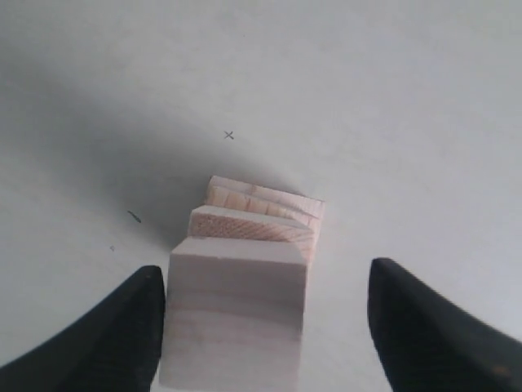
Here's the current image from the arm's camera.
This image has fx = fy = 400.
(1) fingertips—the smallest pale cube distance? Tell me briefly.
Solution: From the fingertips, the distance to the smallest pale cube comes to 14 millimeters.
